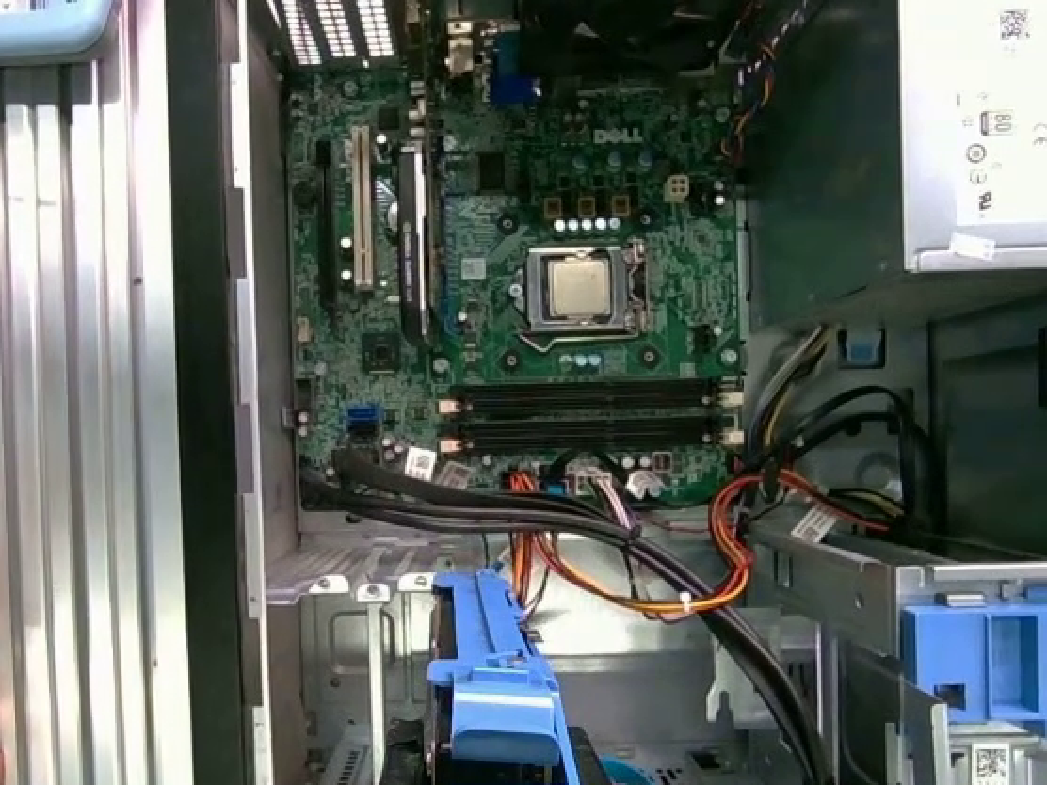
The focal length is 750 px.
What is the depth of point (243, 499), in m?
0.262
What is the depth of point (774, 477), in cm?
36.5
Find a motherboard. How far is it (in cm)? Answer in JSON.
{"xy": [513, 258], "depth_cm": 40.6}
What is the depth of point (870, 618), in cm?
27.8
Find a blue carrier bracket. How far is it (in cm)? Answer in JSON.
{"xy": [64, 32], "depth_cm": 39.0}
